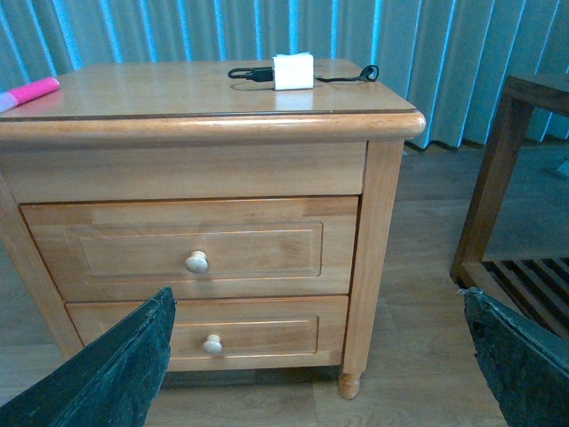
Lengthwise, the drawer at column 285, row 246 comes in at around 37.0 centimetres.
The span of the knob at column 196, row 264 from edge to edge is 2.5 centimetres.
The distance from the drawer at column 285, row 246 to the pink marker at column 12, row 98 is 33.3 centimetres.
